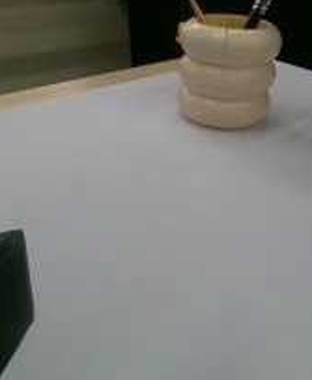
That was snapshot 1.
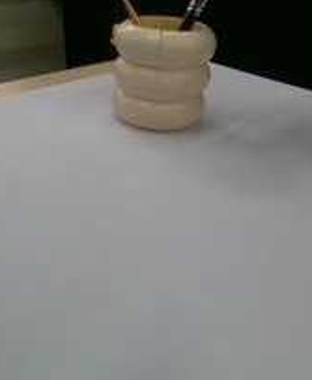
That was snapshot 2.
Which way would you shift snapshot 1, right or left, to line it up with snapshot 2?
left
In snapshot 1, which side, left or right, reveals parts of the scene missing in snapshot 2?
left
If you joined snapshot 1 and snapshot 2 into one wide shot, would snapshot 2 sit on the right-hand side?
yes
